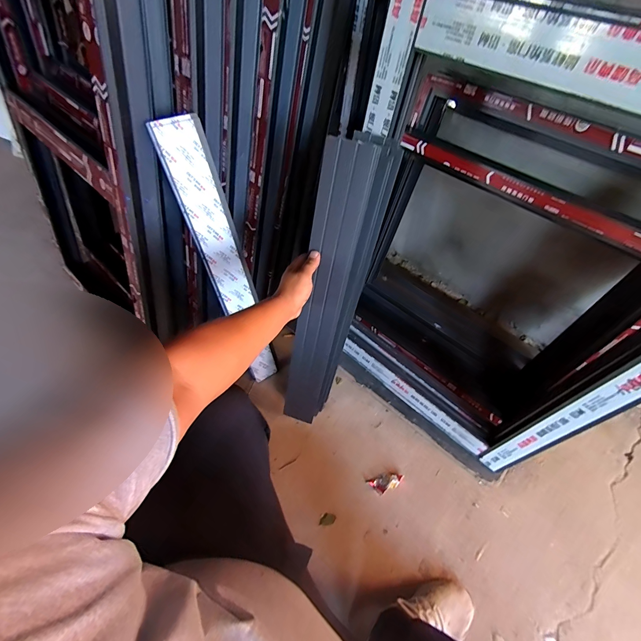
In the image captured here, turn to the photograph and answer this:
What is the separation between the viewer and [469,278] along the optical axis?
1.11 meters

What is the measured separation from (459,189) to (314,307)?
2.115 ft

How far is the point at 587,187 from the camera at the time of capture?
676 millimetres

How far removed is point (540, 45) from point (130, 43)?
0.62 metres

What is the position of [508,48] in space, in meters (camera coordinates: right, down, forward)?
(0.260, -0.376, 0.426)

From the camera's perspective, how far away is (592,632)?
28.05 inches

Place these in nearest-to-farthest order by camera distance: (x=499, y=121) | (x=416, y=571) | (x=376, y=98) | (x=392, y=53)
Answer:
(x=392, y=53)
(x=376, y=98)
(x=499, y=121)
(x=416, y=571)

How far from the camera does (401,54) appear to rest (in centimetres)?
51.5

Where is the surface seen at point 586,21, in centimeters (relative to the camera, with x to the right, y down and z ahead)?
(31.8, -35.6, 36.8)

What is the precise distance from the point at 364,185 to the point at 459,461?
2.677ft

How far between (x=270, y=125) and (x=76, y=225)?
1.08 metres

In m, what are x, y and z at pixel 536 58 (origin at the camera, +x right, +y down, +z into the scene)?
(0.288, -0.350, 0.412)

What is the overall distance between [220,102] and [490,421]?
3.515 feet

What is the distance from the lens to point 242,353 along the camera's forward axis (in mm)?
487

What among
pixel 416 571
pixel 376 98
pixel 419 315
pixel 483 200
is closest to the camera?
pixel 376 98

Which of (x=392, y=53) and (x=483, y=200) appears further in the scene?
(x=483, y=200)

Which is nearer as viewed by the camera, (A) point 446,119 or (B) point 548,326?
(A) point 446,119

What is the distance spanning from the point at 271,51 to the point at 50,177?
1.01 m

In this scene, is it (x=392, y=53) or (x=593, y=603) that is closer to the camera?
(x=392, y=53)

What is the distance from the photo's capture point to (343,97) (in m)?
0.86

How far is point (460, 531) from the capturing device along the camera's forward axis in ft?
2.70

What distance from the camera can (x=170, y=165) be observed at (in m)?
0.62

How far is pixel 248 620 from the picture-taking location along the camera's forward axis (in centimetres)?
29.6
